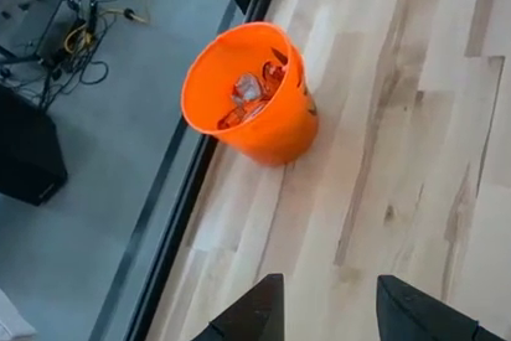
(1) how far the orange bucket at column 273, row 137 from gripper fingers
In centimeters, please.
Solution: ~37.0 cm
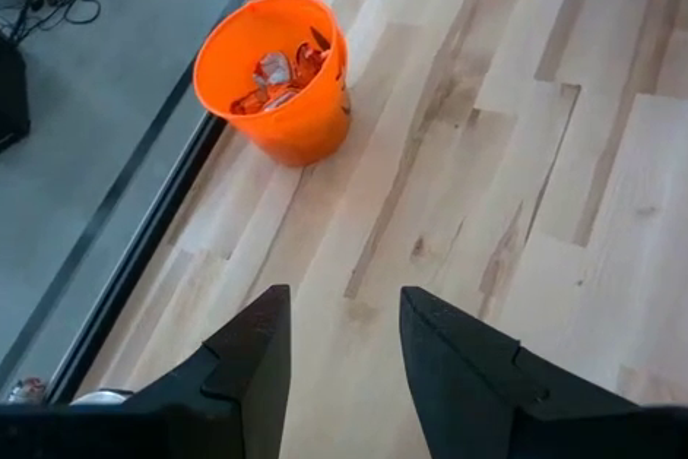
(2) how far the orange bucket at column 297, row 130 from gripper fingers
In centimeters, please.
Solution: ~35.3 cm
